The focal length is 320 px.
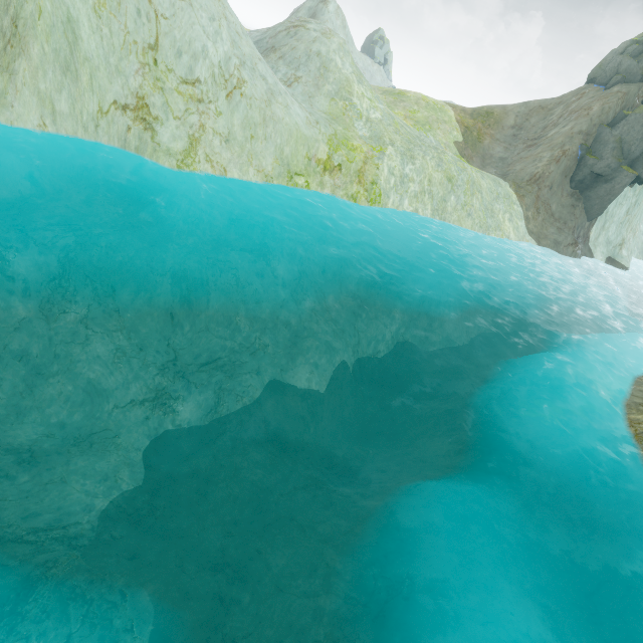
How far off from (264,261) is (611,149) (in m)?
35.8

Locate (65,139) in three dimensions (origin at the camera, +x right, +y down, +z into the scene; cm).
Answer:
(-1174, -837, 1476)

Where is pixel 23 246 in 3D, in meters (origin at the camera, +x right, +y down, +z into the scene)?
(-11.59, -2.91, 12.51)

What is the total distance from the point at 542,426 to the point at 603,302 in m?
30.3

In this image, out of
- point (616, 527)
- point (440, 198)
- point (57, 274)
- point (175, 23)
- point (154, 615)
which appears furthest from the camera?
point (440, 198)

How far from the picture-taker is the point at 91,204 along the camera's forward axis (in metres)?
15.3

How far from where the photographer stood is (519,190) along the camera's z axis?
1270 inches

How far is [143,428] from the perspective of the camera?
13.6 m

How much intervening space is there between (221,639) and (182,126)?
20.3 metres

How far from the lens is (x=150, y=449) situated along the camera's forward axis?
44.5 ft

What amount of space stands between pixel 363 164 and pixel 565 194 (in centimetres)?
2495

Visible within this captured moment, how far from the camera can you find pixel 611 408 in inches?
540

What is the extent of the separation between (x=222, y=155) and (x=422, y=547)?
64.2 feet

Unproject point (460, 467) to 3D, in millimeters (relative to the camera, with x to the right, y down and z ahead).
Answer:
(5941, 6241, 13727)

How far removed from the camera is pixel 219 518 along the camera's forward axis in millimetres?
12008

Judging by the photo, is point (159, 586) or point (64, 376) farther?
point (64, 376)

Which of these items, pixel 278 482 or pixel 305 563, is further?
pixel 278 482

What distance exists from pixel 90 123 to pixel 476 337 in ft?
93.2

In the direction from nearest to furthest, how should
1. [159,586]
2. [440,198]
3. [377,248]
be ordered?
[159,586] → [377,248] → [440,198]

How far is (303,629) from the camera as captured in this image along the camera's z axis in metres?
8.67

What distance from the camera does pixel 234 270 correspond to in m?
16.2

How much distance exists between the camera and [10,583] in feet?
22.4
